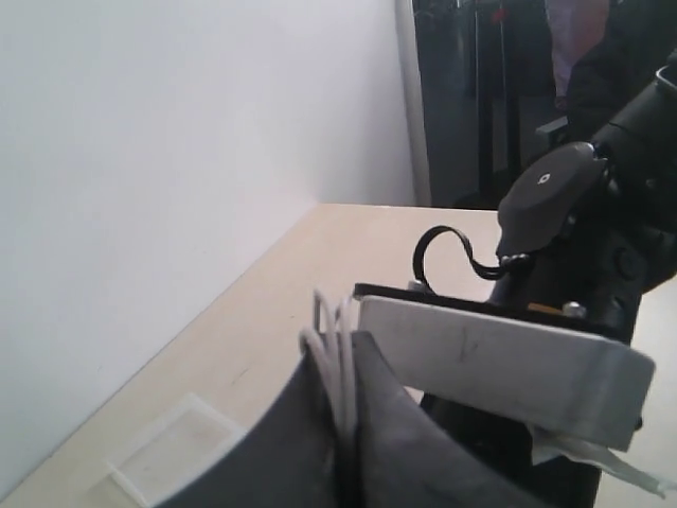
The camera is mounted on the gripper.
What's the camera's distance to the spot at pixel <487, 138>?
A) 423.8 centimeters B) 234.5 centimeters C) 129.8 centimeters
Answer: B
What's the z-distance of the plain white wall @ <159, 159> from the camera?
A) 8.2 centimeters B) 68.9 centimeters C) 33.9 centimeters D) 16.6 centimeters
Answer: B
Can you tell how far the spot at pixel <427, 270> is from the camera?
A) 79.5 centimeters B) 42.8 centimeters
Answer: A
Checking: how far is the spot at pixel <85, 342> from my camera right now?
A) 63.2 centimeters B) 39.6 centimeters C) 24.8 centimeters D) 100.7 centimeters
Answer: A
